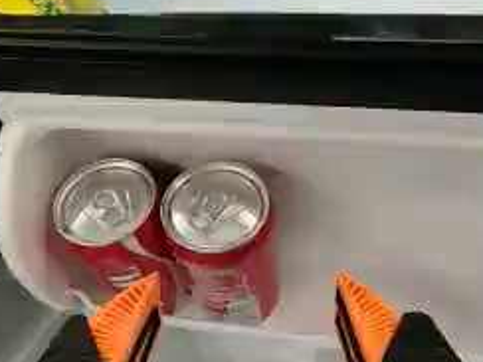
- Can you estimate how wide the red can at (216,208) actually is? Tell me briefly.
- Around 47 millimeters across.
